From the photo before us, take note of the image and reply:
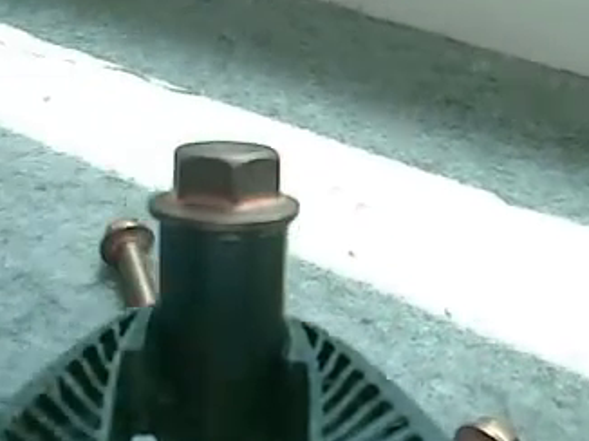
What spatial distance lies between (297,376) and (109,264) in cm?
19.4

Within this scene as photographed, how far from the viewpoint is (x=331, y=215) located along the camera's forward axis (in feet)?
1.096

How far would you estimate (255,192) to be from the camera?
114mm

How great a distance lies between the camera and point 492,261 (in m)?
0.323

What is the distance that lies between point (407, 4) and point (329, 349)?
38.8 cm

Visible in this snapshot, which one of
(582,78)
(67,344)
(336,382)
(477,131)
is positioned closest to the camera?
(336,382)

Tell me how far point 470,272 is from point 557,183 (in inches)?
3.14

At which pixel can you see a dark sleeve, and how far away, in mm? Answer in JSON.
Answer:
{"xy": [219, 306], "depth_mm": 112}

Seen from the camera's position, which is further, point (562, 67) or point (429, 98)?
point (562, 67)

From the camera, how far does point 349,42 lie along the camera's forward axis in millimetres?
454

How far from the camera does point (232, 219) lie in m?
0.109

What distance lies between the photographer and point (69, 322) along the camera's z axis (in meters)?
0.275

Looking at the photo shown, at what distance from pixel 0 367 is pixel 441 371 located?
0.143 meters

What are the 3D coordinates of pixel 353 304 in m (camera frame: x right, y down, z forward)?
(0.021, 0.030, 0.296)

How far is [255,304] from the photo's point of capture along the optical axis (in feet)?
0.373

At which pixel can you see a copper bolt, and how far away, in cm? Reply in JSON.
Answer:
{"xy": [226, 179], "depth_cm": 11.1}

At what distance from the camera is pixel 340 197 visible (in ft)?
1.126

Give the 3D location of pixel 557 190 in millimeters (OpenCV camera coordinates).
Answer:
(116, -13, 364)
